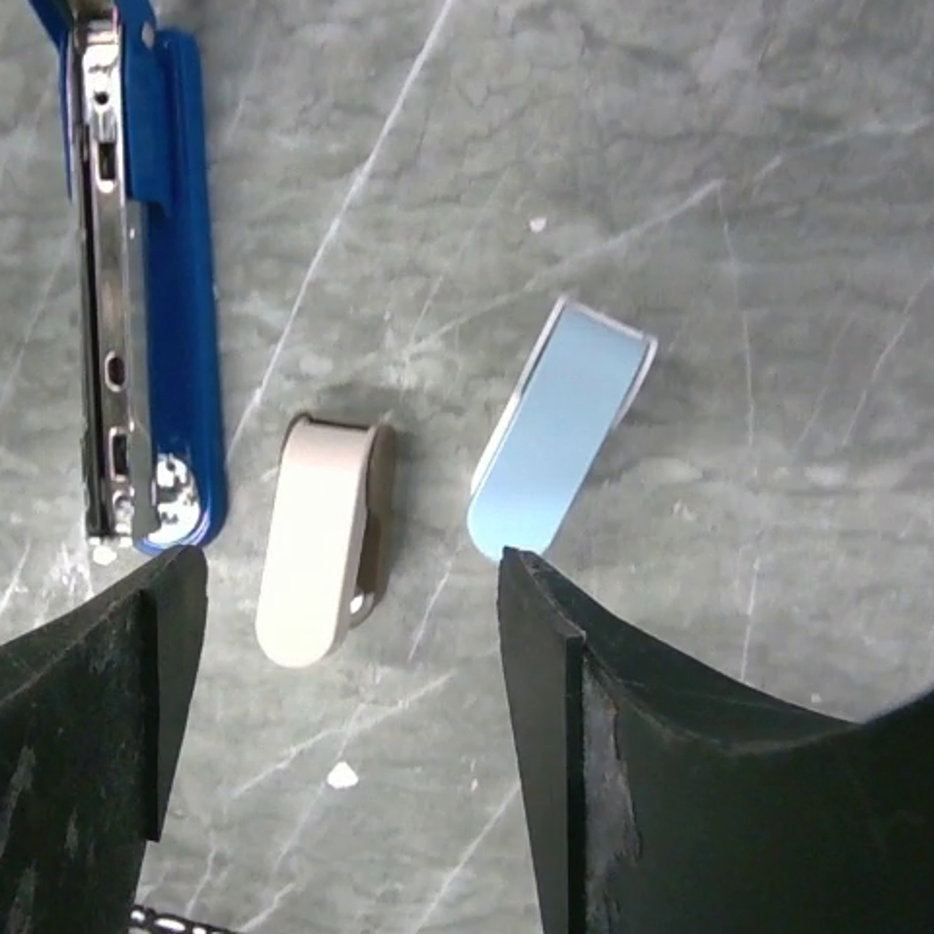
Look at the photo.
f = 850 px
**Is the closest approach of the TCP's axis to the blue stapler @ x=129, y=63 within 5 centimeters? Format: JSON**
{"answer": false}

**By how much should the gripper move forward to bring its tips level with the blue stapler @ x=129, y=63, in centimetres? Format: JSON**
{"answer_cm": 13.4}

